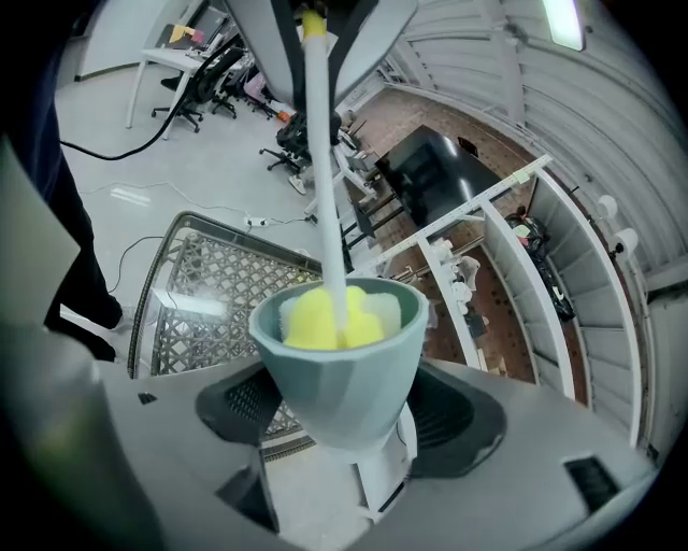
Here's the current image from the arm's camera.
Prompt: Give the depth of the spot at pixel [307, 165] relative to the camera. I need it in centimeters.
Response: 222.7

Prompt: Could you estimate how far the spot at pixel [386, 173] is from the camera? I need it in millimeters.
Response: 1448

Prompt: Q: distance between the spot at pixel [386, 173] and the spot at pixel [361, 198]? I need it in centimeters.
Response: 76.7

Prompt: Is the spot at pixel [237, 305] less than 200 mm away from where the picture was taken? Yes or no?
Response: No

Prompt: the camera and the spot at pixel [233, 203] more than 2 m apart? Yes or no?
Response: No

